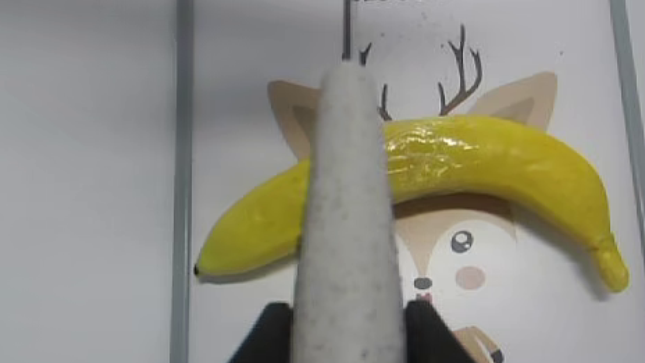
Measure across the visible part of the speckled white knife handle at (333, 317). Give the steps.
Actual size: about 1.7 cm
Endpoints: (293, 317), (403, 318)
Apparent size = sqrt((403 - 293)^2 + (318 - 317)^2) = 110 px
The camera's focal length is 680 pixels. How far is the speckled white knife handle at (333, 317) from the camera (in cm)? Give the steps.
Depth = focal length * actual size / apparent size = 680 * 1.7 / 110 = 10.5 cm
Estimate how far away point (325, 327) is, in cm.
9.8
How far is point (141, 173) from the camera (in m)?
0.33
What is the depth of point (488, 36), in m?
0.34
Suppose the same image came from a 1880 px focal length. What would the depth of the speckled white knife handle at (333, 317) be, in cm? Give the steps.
Depth = focal length * actual size / apparent size = 1880 * 1.7 / 110 = 29.1 cm
